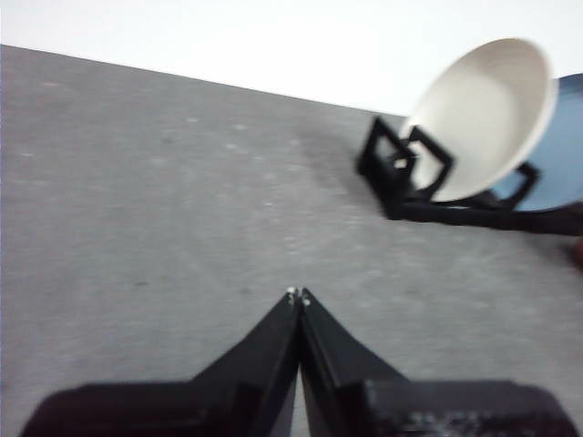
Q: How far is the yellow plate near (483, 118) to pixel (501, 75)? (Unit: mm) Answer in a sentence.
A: The actual distance between the yellow plate near (483, 118) and pixel (501, 75) is close to 52 millimeters.
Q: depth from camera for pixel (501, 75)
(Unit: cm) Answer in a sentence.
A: The distance from the camera to pixel (501, 75) is 48.3 centimeters.
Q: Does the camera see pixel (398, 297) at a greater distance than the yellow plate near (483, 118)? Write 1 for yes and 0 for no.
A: 0
